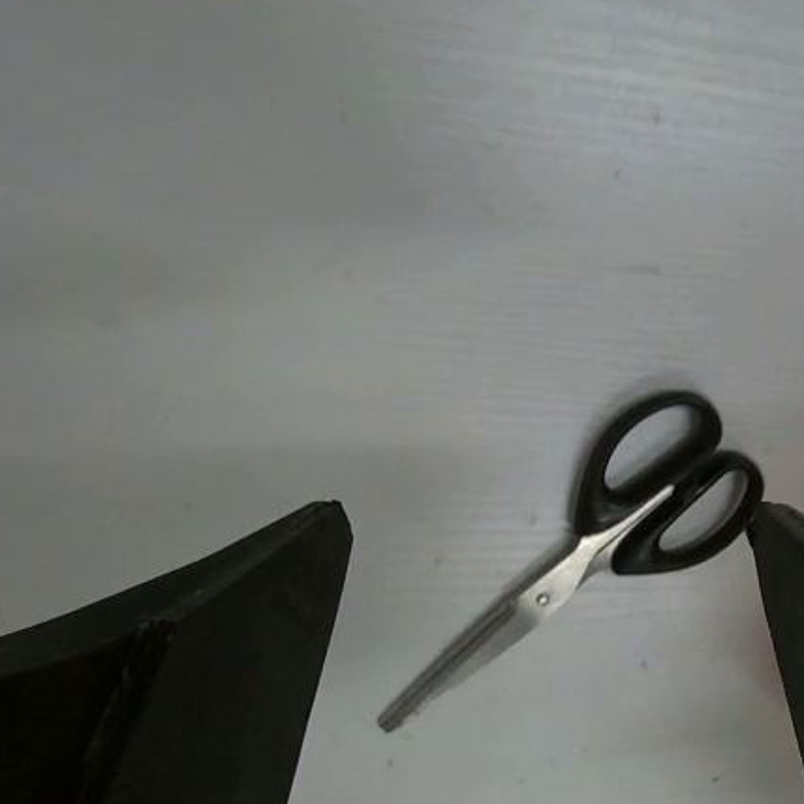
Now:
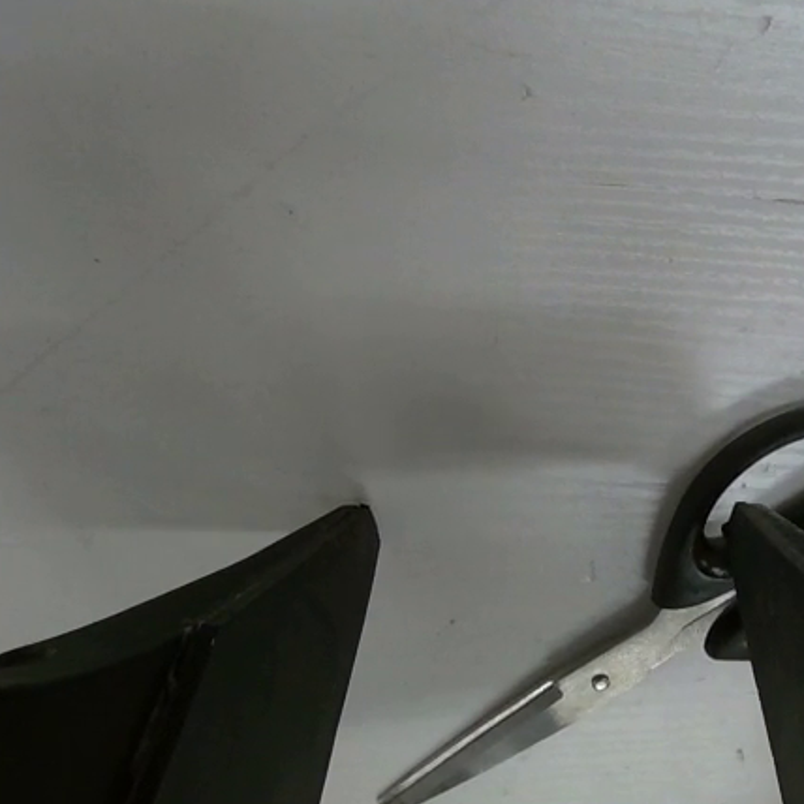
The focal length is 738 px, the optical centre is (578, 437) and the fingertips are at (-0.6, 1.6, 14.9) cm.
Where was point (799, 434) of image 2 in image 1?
[656, 409]
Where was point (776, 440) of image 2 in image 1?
[642, 413]
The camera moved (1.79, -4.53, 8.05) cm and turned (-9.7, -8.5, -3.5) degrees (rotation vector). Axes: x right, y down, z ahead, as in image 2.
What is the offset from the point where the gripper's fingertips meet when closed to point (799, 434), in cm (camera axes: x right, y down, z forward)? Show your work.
Match in image 1: (656, 409)
Lens distortion: small
Corrected for the turn = (656, 409) rotated by (9.7, 8.5, 3.5) degrees = (778, 288)
Shift in y = 288 - 434 = -146 px
Pixels from centre = 288 - 437 = -149 px
Depth = (focal length × move down - pixels from centre × move ahead) / shift = (738 × (-4.53) - (-149) × 8.05) / (-146) = (-3343.14 - (-1199.45)) / (-146) = -2143.69 / (-146) = 14.7 cm
Right of the camera = (x - centre x) × depth / focal length = (799 - 578) × 14.7 / 738 = 4.4 cm
Down from the camera = (y - centre y) × depth / focal length = (434 - 437) × 14.7 / 738 = -0.1 cm
Offset = (right, down, depth) - fingertips = (4.4, -0.1, 14.7) - (-0.6, 1.6, 14.9) = (5.0, -1.7, -0.2) cm
Between the fingers? no
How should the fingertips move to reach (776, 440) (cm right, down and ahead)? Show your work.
Match in image 1: (642, 413)
Lens distortion: small
Corrected for the turn = (642, 413) rotated by (9.7, 8.5, 3.5) degrees = (763, 291)
Shift in y = 291 - 440 = -149 px
Pixels from centre = 291 - 437 = -146 px
Depth = (focal length × move down - pixels from centre × move ahead) / shift = (738 × (-4.53) - (-146) × 8.05) / (-149) = (-3343.14 - (-1175.3)) / (-149) = -2167.84 / (-149) = 14.5 cm
Right of the camera = (x - centre x) × depth / focal length = (776 - 578) × 14.5 / 738 = 3.9 cm
Down from the camera = (y - centre y) × depth / focal length = (440 - 437) × 14.5 / 738 = 0.1 cm
Offset = (right, down, depth) - fingertips = (3.9, 0.1, 14.5) - (-0.6, 1.6, 14.9) = (4.5, -1.5, -0.4) cm
Between the fingers? maybe
